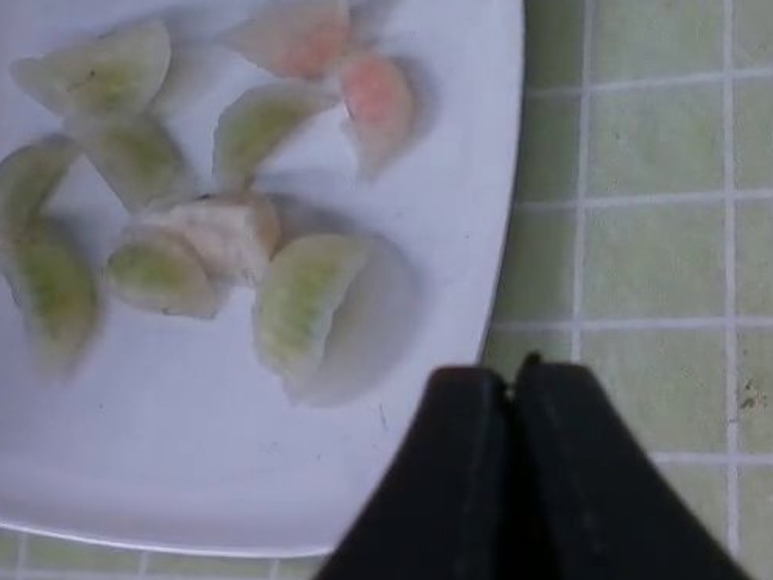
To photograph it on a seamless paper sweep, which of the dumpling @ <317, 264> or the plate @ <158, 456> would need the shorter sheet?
the dumpling
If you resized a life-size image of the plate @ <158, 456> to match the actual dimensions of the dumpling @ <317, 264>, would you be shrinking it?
yes
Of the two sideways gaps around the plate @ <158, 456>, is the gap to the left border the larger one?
no
